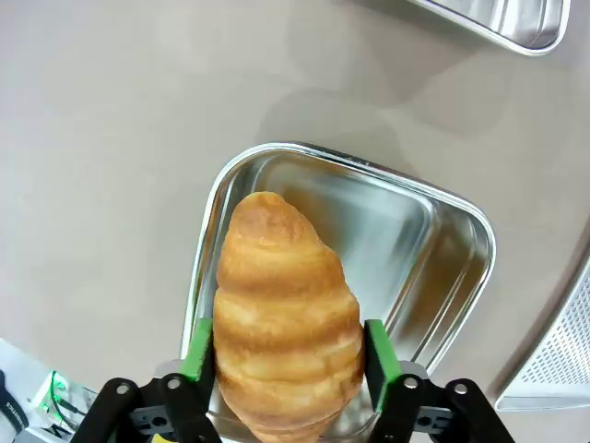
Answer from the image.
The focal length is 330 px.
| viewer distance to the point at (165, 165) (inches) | 6.9 |
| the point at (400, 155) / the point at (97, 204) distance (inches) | 7.3 |
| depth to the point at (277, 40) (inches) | 5.9 |
